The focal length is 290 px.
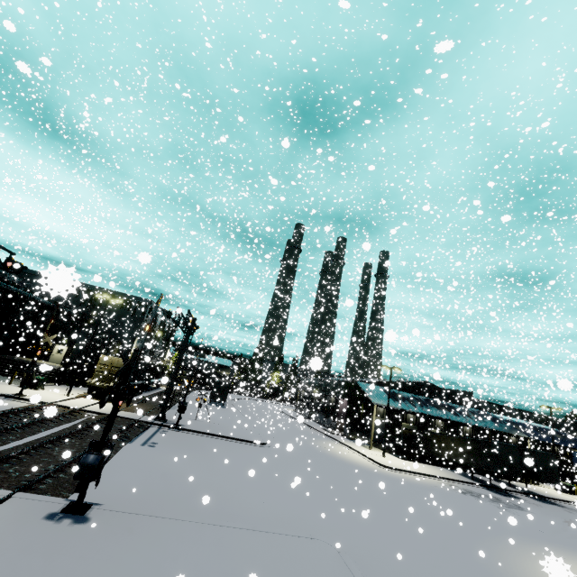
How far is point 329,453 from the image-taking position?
28578 millimetres

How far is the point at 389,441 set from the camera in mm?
41875

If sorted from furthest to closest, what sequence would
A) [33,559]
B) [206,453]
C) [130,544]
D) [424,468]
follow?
[424,468] > [206,453] > [130,544] > [33,559]

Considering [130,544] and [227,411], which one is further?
[227,411]

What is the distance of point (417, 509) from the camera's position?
17516 millimetres

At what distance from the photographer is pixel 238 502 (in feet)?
42.5

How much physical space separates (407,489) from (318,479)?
788cm

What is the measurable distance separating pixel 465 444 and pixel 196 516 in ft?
106

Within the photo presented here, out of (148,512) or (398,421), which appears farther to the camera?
(398,421)

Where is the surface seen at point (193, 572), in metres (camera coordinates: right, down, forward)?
(-2.48, 7.41, 7.54)

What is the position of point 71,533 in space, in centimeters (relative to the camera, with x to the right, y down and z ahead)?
(-600, 677, 798)

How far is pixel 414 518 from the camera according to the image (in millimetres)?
15844

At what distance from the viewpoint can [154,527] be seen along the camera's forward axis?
9.11 meters

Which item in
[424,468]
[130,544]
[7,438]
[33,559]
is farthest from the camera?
[424,468]

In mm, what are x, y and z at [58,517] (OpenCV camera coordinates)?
(-6812, 6785, 8531)

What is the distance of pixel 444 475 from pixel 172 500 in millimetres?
28718

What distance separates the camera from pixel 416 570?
10594 mm

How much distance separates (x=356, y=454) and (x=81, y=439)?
85.8ft

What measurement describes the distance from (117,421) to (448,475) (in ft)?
105

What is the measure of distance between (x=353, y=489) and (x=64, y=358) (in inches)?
1601

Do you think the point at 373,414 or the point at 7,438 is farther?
the point at 373,414

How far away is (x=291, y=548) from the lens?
9688 mm

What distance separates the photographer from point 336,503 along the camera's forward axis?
15547mm
